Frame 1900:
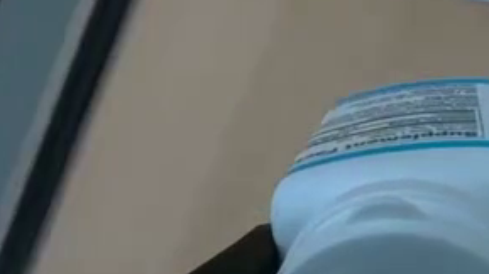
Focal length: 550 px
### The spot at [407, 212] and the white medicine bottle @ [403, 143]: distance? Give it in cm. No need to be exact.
~2 cm

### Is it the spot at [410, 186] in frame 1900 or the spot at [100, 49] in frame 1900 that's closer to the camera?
The spot at [410, 186] in frame 1900 is closer.

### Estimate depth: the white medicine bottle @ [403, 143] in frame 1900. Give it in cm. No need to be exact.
Roughly 9 cm from the viewpoint.

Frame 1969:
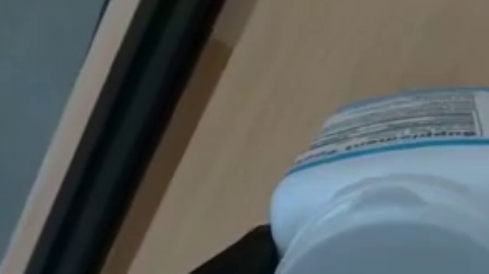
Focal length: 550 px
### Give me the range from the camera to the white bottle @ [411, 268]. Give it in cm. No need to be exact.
Looks like 7 cm.

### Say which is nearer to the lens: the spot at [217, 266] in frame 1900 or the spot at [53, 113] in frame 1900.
The spot at [217, 266] in frame 1900, it seems.

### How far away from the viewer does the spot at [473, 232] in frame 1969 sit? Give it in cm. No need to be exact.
Close to 7 cm.

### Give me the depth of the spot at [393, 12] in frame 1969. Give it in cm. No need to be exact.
Roughly 14 cm from the viewpoint.

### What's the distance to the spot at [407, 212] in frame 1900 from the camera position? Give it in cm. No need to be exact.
Depth: 7 cm.

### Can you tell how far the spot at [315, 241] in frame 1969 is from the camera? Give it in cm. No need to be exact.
Somewhere near 7 cm.

